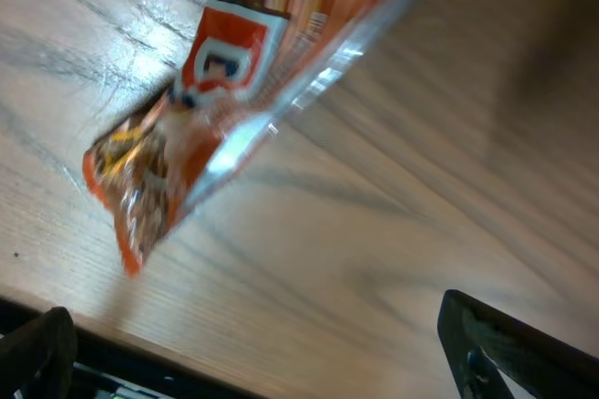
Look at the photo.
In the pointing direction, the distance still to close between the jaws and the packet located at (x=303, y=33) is 5.0 centimetres.
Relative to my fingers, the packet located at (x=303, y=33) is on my right.
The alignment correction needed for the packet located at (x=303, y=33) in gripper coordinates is 1.7 centimetres right and 7.1 centimetres up.
